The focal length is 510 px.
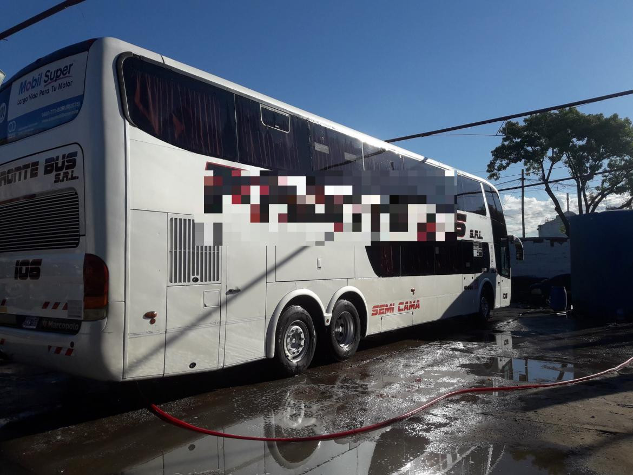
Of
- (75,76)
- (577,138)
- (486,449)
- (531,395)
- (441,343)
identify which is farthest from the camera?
(577,138)

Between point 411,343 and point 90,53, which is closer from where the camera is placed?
point 90,53

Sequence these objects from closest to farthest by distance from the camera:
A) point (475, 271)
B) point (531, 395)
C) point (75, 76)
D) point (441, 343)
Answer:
point (75, 76), point (531, 395), point (441, 343), point (475, 271)

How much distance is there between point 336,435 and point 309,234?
3.35 m

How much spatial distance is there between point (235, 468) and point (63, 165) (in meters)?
3.58

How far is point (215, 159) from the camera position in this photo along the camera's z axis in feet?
20.7

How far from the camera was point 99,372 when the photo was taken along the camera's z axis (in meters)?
5.00

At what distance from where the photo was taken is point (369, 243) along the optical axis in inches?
355

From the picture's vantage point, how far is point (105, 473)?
13.4 feet

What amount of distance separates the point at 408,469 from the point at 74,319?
3.50 meters

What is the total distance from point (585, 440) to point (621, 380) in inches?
130

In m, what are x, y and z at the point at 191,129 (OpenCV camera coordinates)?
(-1.49, -1.28, 6.03)

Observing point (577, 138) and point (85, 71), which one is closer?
point (85, 71)

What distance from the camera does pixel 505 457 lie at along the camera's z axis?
4.46 metres

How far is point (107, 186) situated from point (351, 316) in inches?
193

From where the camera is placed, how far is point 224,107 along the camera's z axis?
6.55m

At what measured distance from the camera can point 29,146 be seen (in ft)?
19.1

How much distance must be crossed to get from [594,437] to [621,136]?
2775 centimetres

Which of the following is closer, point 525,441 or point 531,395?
point 525,441

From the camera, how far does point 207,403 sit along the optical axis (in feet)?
20.3

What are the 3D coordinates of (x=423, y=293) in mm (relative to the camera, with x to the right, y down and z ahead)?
(2296, 1197, 10859)

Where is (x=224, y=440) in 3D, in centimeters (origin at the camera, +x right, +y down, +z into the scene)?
(-89, 195, 489)

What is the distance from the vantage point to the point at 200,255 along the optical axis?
5961mm
